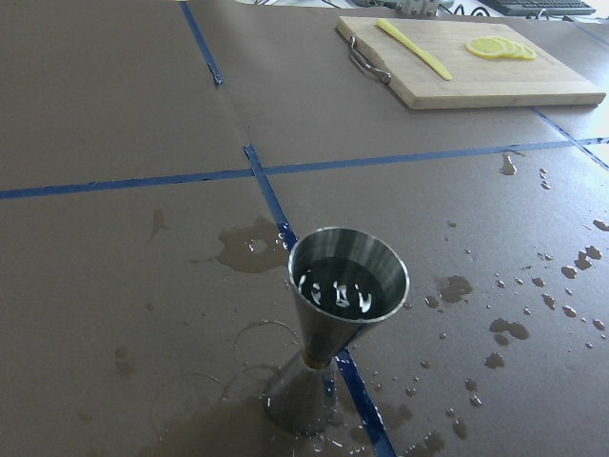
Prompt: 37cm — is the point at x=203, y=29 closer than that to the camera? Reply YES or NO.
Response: NO

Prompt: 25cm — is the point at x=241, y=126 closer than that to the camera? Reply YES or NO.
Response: NO

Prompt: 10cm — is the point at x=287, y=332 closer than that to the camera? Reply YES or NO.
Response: NO

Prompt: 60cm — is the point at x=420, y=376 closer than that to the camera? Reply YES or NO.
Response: YES

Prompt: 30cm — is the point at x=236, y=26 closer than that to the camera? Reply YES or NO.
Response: NO

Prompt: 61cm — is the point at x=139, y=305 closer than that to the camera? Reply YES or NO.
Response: YES

